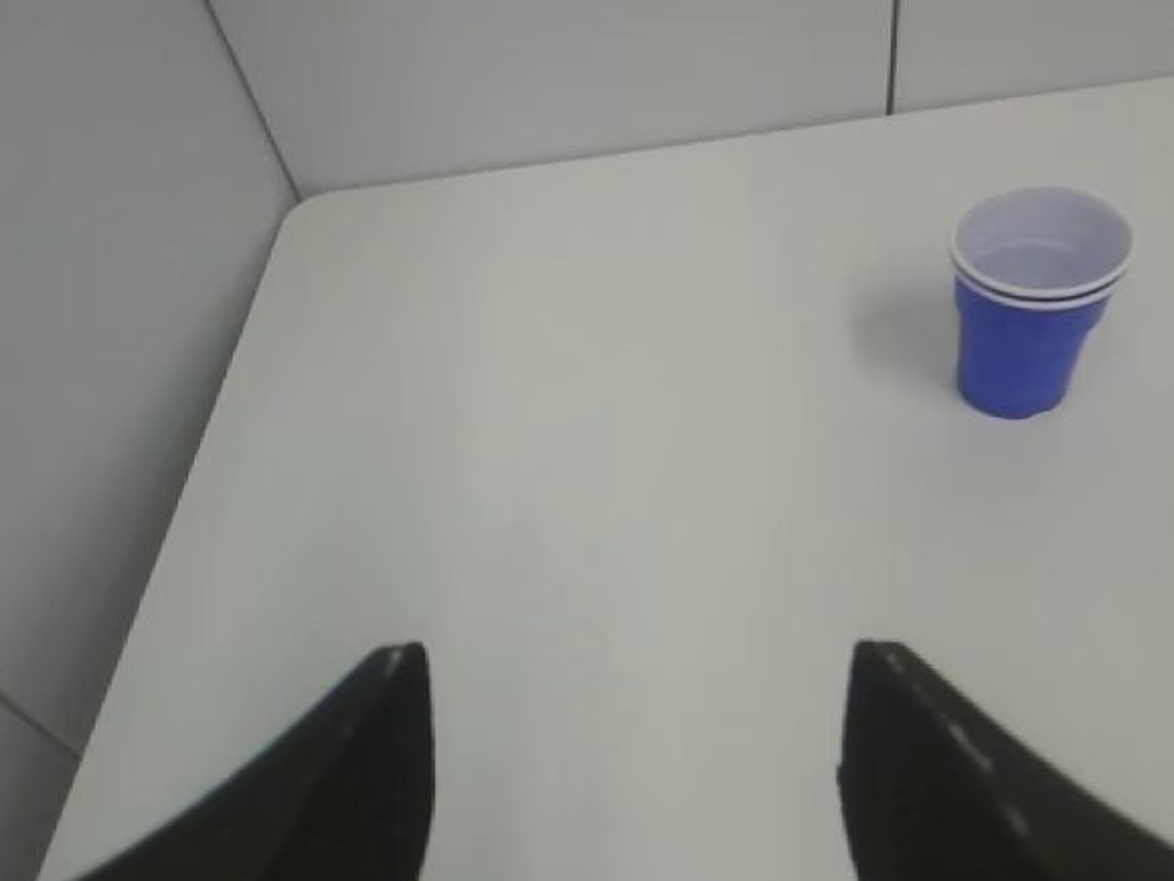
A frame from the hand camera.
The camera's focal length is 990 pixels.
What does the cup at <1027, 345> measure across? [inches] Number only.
2.6
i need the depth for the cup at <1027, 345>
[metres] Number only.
0.431
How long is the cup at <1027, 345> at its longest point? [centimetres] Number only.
10.4
